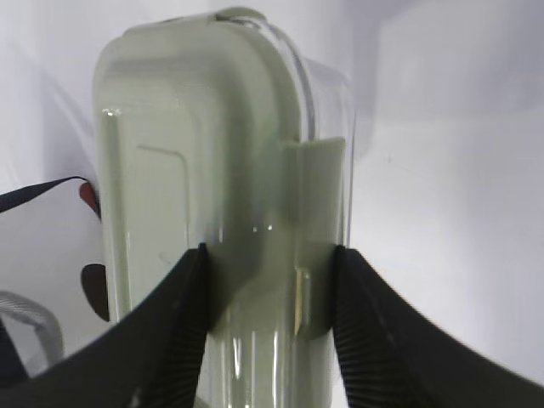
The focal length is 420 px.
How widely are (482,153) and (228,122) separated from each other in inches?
5.60

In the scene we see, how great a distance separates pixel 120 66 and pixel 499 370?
0.12 metres

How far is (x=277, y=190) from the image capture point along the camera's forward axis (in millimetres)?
94

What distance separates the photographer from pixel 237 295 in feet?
0.33

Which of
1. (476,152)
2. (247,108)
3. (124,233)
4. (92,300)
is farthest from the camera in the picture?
(92,300)

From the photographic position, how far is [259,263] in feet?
0.32

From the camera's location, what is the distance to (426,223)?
0.21m

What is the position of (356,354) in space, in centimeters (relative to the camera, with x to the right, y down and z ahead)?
(1.8, 3.7, 9.4)

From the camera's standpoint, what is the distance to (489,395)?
57mm

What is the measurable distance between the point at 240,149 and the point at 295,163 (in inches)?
0.52

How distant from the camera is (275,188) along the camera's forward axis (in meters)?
0.09

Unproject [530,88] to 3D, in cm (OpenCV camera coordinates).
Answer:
(10.6, -4.1, 17.3)

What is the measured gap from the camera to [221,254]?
102mm

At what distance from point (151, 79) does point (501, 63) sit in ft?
0.48

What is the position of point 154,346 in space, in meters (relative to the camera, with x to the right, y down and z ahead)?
(-0.021, 0.027, 0.072)

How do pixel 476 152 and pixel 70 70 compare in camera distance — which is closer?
pixel 476 152

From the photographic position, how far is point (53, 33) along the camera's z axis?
375mm

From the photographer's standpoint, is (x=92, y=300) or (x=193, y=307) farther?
(x=92, y=300)

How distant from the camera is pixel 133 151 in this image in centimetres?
12.5

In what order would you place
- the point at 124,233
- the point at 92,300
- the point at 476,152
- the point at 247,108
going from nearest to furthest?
the point at 247,108 → the point at 124,233 → the point at 476,152 → the point at 92,300

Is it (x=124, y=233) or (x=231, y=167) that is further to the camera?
(x=124, y=233)

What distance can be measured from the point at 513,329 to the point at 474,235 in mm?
51

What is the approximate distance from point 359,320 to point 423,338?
0.056 feet
